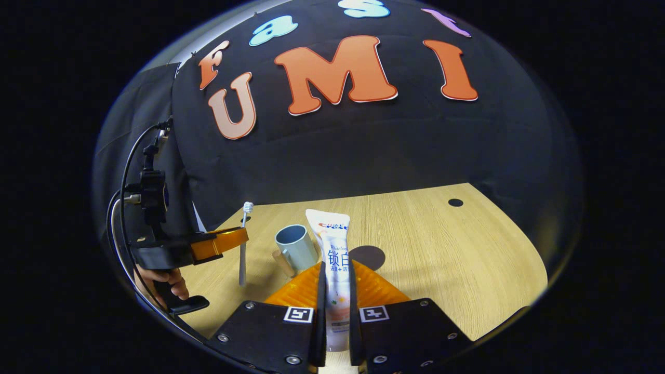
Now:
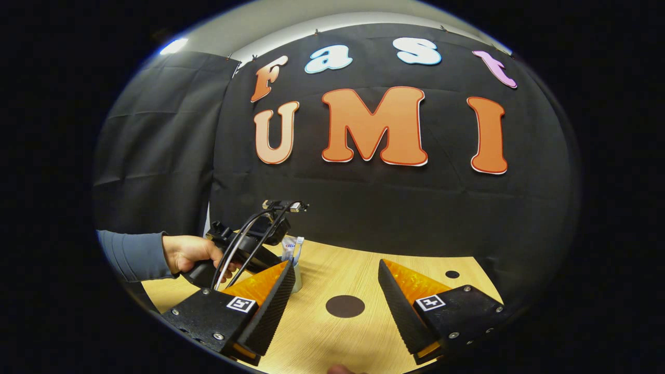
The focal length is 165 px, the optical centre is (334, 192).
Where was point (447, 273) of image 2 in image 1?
[449, 202]
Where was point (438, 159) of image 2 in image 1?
[407, 91]
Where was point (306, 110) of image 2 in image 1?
[260, 77]
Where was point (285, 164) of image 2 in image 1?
[254, 133]
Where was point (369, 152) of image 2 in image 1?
[337, 96]
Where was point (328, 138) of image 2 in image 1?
[291, 94]
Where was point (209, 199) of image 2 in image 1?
[191, 198]
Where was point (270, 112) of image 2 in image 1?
[223, 91]
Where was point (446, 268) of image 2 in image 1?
[447, 197]
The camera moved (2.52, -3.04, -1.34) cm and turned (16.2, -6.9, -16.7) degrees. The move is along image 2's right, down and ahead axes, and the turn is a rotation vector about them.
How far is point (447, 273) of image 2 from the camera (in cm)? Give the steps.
Match in image 1: (449, 202)
Lens distortion: too large to triangulate
Depth: about 37.5 cm
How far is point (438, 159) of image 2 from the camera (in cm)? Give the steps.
Match in image 1: (407, 91)
Lens distortion: too large to triangulate
Depth: about 42.2 cm
